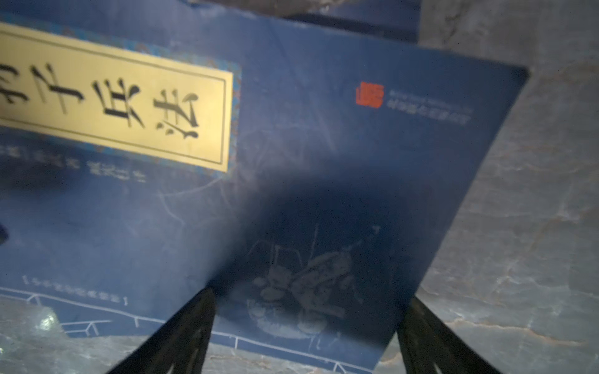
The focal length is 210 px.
Determine the left-right offset of the blue board at (367, 121) from the fingertips.
[A] 2.0 cm right
[B] 2.0 cm left
[A] 2.0 cm right
How big a vertical shift, in the gripper's frame, aims the gripper at the yellow label at (84, 91)?
[A] 8.1 cm down
[B] 8.1 cm up
[B] 8.1 cm up
What left-right shift would put the TCP in line with the yellow label at (84, 91)?
[A] 6.8 cm left
[B] 6.8 cm right
[A] 6.8 cm left
Quick check: fingertips to the yellow label at (84, 91), along the approach axis, how far?
1.0 cm.
What's the vertical misalignment between the gripper heading and the blue board at (367, 121), seen in the wrist cam?
[A] 7.4 cm up
[B] 7.4 cm down
[A] 7.4 cm up
